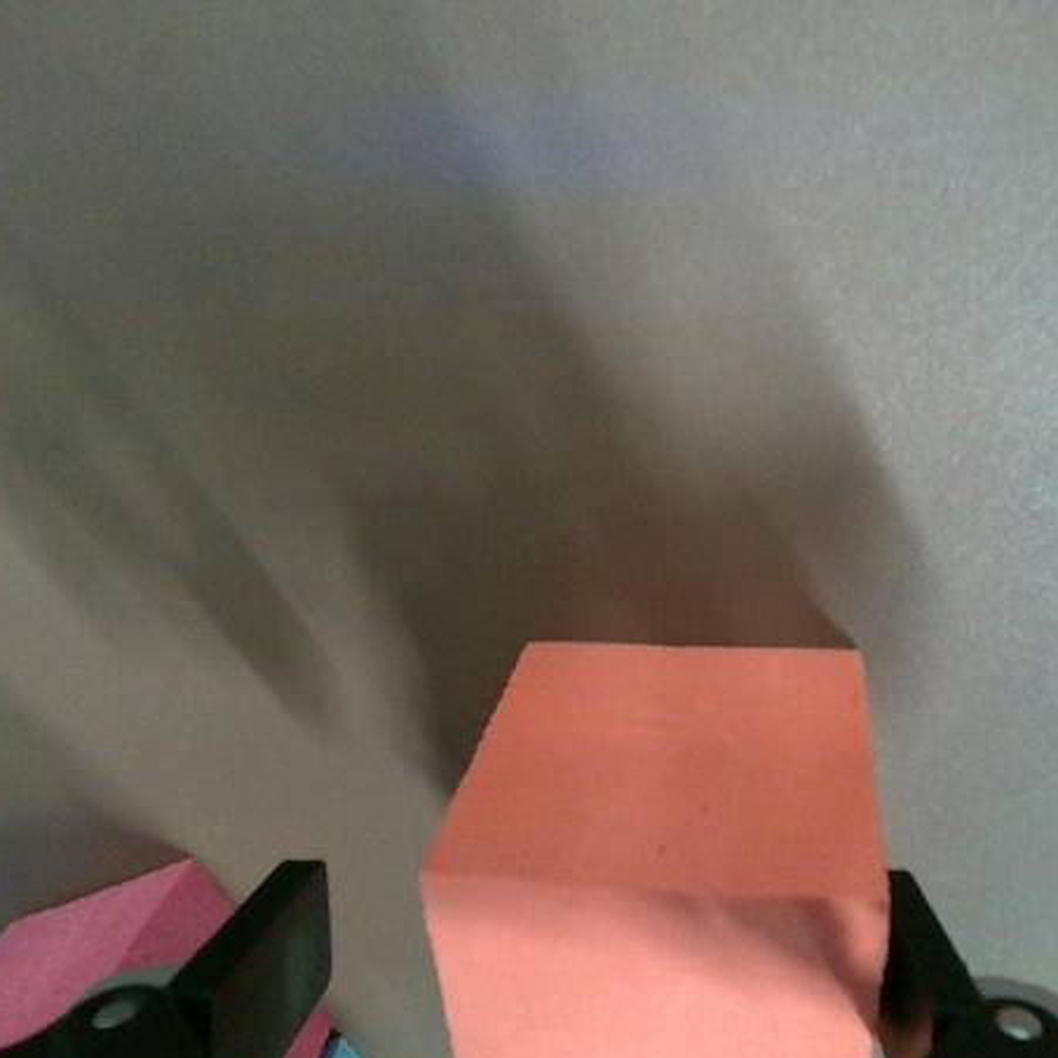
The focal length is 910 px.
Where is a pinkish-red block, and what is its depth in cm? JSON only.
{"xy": [148, 920], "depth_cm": 19.3}
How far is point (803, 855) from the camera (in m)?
0.12
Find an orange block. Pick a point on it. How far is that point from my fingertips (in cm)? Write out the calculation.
Where the fingertips would meet: at (597, 916), depth ≈ 16.4 cm
Orange block: at (655, 873), depth ≈ 11.6 cm
Forward = object depth − fingertip depth = 11.6 − 16.4 = -4.8 cm
Right of the fingertips ≈ 1.0 cm
Down from the fingertips ≈ -2.4 cm
Total distance = √(forward² + right² + down²) = √((-4.8)² + 1.0² + (-2.4)²) = 5.5 cm
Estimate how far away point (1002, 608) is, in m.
0.16
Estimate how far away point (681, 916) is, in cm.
11.5
